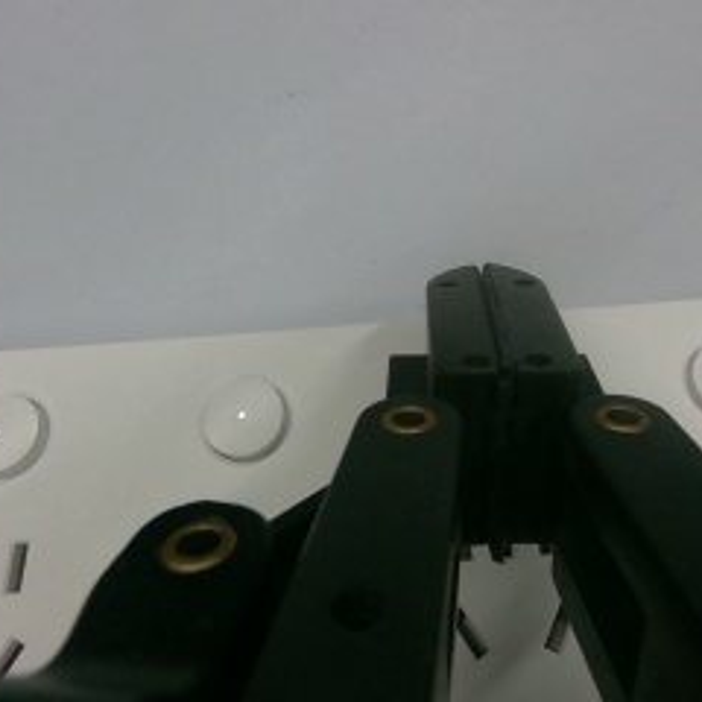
### Turning the photo upside down by flipping it top to bottom, on which side would the power strip appear, right or left?
Left.

### To nest the power strip onto the round white buttons at (x=244, y=419), which horizontal direction must the power strip move as the camera sees it: right or left?
Right.

